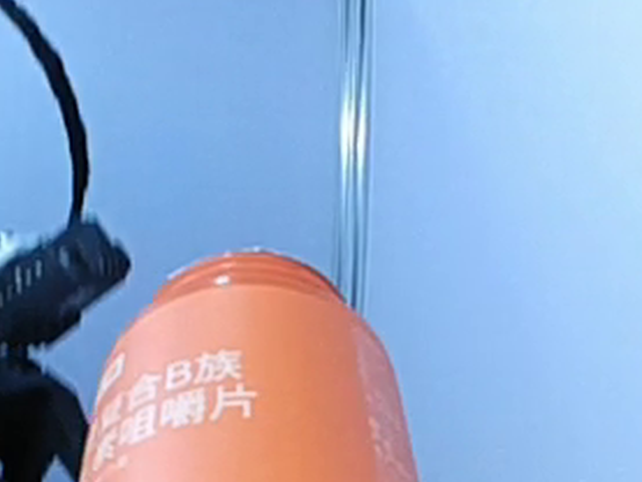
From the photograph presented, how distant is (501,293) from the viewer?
844mm

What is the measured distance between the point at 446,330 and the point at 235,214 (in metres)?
0.28

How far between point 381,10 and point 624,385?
585mm

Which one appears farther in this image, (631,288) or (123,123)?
(123,123)

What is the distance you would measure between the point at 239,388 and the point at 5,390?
0.22m

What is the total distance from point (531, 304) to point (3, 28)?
62.4 centimetres

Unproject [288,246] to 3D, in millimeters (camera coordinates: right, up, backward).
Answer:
(-41, -7, -992)

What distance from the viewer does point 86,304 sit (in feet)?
0.91

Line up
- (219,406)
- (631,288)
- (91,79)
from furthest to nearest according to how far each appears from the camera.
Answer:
1. (91,79)
2. (631,288)
3. (219,406)

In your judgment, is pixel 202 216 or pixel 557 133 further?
pixel 202 216

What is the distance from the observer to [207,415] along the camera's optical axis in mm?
95

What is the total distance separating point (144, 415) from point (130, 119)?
2.608 ft

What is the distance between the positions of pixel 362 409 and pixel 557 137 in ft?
2.44

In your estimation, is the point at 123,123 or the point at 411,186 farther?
the point at 411,186

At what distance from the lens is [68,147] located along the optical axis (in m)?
0.81

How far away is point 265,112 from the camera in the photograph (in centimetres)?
96.6

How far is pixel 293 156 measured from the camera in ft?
3.25

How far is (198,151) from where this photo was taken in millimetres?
907

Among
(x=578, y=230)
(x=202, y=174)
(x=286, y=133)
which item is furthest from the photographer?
(x=286, y=133)

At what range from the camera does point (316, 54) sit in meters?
1.01

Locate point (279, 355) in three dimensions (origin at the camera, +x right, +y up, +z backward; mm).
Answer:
(-6, -15, -105)

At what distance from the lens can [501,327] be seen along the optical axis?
0.84 meters

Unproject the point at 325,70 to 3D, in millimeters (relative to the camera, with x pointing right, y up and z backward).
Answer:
(8, 224, -1023)
